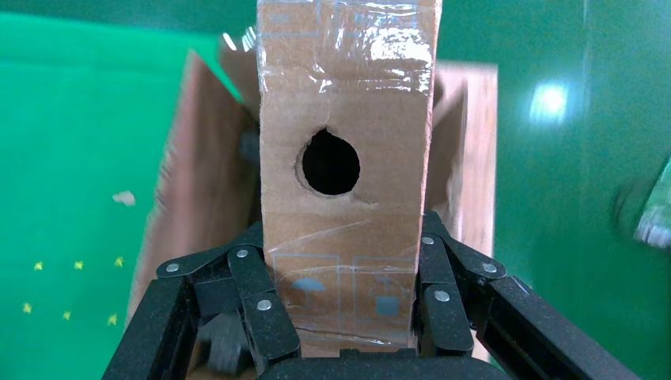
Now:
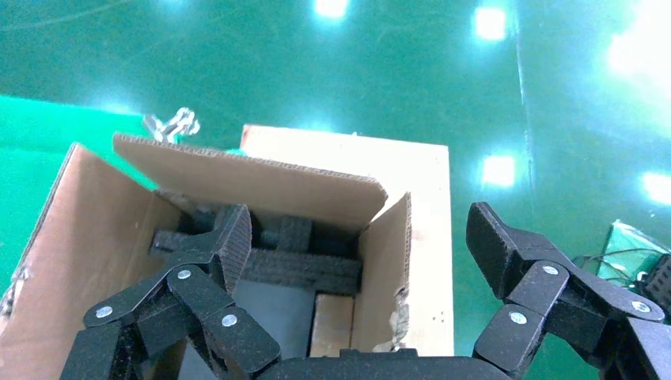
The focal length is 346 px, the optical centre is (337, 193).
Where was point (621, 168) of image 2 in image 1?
out of view
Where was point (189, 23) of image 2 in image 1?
out of view
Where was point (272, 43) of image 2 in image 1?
out of view
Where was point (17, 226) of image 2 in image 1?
[136, 134]
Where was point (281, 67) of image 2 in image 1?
out of view
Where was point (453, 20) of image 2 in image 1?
out of view
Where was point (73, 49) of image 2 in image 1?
out of view
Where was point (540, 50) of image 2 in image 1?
out of view
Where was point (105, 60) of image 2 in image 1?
out of view
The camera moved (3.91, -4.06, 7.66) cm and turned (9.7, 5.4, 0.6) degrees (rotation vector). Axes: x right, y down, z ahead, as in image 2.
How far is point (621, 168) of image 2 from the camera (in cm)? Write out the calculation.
Match in image 1: out of view, so can't triangulate
Depth ≈ 49.4 cm
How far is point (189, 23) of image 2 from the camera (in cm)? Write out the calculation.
Match in image 1: out of view, so can't triangulate
Depth ≈ 48.2 cm
